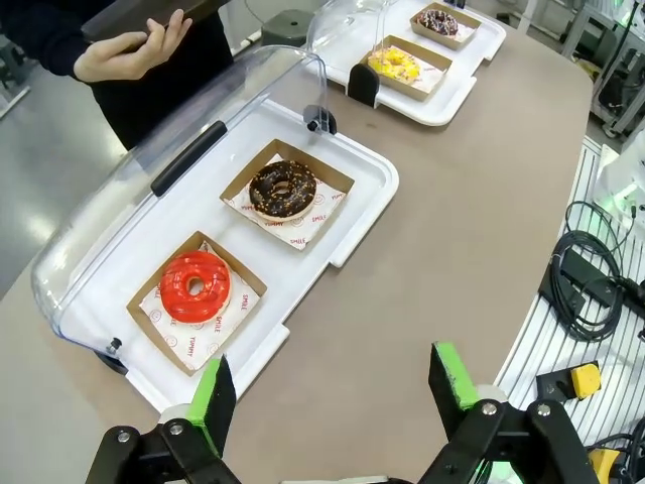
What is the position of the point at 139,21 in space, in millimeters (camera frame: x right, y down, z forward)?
(-247, -306, 383)

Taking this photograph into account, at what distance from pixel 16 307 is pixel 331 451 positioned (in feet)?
1.949

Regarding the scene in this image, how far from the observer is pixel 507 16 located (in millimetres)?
2252

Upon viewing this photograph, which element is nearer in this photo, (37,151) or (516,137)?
(516,137)

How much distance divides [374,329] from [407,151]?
0.289 metres

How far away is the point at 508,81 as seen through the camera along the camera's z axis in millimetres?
645

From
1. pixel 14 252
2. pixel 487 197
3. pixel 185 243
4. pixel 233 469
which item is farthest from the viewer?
pixel 14 252

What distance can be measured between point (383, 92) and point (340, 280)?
0.344m

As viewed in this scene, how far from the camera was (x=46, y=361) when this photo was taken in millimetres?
461

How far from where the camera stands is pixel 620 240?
651 mm

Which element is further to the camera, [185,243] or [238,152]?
[238,152]

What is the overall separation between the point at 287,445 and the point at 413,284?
0.260 m

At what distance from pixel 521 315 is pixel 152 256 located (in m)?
0.528

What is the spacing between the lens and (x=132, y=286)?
1.516 feet

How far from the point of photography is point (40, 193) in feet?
5.396

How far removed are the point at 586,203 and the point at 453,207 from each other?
45.6 cm

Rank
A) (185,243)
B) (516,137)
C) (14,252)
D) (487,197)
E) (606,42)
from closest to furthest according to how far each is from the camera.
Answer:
(185,243), (487,197), (516,137), (14,252), (606,42)

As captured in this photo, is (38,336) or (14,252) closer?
(38,336)

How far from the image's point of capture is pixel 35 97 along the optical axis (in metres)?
2.035

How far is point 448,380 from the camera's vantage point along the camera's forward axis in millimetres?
118

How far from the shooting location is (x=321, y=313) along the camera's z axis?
0.457 m

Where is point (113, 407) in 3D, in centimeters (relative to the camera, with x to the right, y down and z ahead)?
(-28.1, 21.7, 40.2)

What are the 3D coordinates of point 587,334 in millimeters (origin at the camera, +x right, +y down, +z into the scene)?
(515, 169, 562)
